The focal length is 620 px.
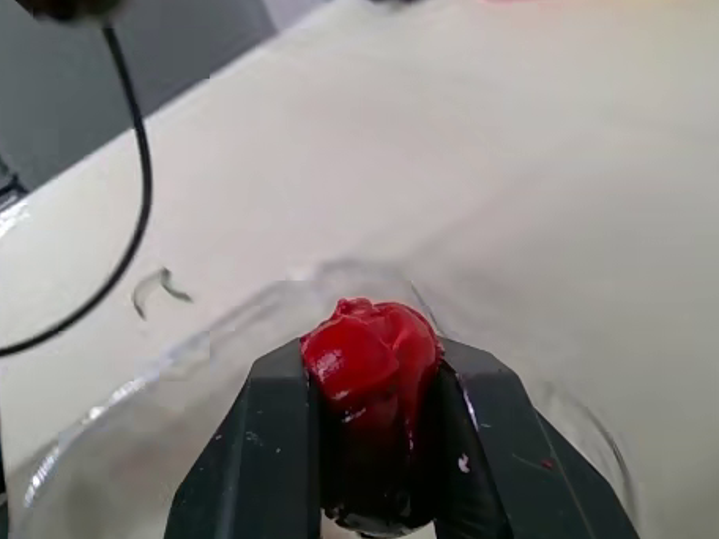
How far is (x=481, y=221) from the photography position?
33.4 cm

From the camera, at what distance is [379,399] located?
0.250 ft

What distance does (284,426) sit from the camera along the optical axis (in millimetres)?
67

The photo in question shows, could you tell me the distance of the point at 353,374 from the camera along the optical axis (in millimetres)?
76

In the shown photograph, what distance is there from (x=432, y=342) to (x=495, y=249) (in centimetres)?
23.7

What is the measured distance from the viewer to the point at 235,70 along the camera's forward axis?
28.16 inches

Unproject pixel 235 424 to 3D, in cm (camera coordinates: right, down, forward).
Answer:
(-1.4, 1.8, 6.9)

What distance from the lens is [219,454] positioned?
6.6 cm

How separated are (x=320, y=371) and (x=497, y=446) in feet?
0.078

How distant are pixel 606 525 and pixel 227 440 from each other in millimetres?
40

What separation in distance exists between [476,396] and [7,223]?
0.713m

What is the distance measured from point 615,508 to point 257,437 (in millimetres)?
37

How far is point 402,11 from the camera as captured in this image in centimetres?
63.5

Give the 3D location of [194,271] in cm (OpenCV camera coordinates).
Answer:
(-11.1, 0.2, 40.7)

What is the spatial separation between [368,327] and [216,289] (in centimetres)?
31.4

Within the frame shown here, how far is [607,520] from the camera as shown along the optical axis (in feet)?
0.202

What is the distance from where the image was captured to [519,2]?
1.758ft

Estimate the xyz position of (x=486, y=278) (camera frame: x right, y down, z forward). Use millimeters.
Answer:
(59, 4, 300)
